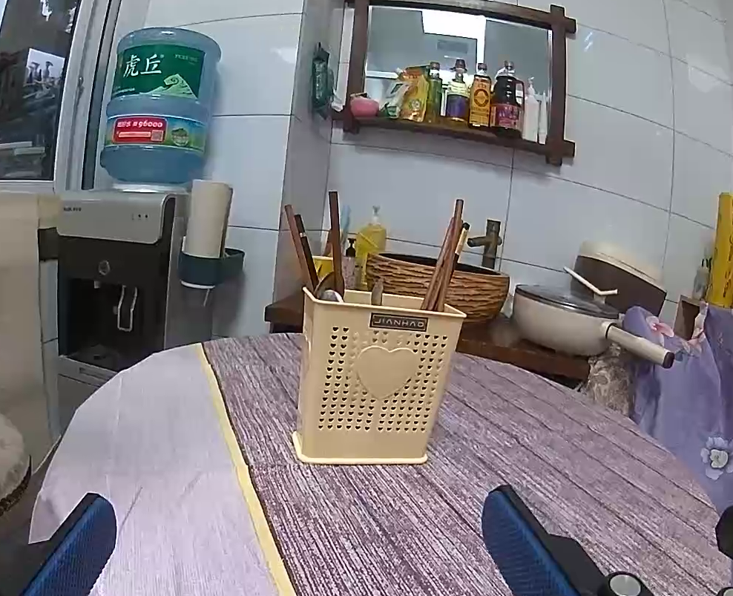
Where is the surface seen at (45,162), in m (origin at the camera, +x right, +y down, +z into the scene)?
(-0.769, -0.372, 0.890)

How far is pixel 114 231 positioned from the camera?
85.8 centimetres

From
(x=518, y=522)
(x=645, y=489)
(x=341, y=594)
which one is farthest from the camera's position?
(x=645, y=489)

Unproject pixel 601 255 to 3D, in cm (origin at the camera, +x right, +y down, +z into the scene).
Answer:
(66.7, -13.8, 116.8)

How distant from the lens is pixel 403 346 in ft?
1.300

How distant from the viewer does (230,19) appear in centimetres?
103.6

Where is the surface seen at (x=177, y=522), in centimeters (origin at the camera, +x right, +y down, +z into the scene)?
(-13.4, 16.0, 27.8)

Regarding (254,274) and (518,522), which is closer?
(518,522)

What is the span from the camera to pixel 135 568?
0.723ft

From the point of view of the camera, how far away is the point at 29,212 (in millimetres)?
819

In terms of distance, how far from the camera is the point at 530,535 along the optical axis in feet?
0.275

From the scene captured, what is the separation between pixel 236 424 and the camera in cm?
44.6

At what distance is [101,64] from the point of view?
95.5 centimetres

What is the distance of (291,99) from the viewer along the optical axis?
1.053 m

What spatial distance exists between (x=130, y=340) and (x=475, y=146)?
45.31 inches

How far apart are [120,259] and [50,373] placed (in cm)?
37.5

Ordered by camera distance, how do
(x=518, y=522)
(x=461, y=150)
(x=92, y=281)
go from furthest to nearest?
(x=461, y=150)
(x=92, y=281)
(x=518, y=522)

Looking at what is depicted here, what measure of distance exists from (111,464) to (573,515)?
42.6 centimetres

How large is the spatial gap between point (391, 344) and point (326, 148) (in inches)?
45.44

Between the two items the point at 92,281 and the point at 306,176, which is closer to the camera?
the point at 92,281

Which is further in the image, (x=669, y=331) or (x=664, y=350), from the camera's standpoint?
(x=669, y=331)

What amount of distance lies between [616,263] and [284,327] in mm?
924

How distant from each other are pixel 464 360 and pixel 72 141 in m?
1.072
